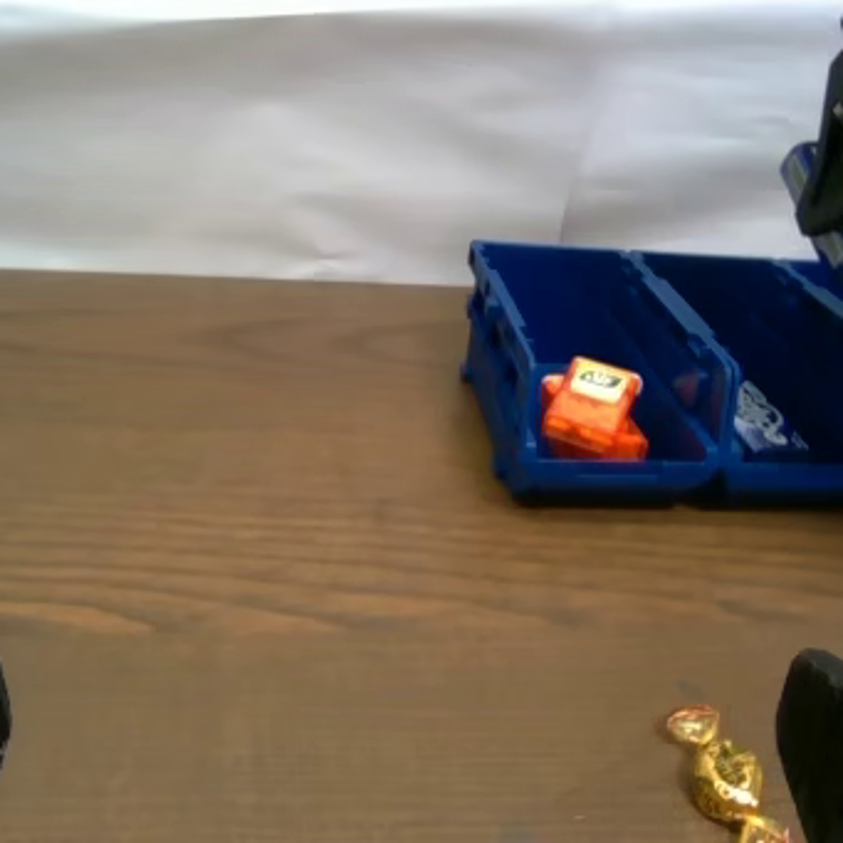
Query: Would the gripper still be short of the gold candy located at (725,770) after advancing 0.052 m in the direction it points?
a. No
b. Yes
Result: b
Query: How far to go forward till I'm level with the orange pack located at (599,389)?
a. 0.625 m
b. 1.282 m
c. 0.305 m
d. 0.149 m
Result: c
Query: In order to align with the gold candy located at (725,770), should the arm translate left or right?
a. left
b. right
Result: b
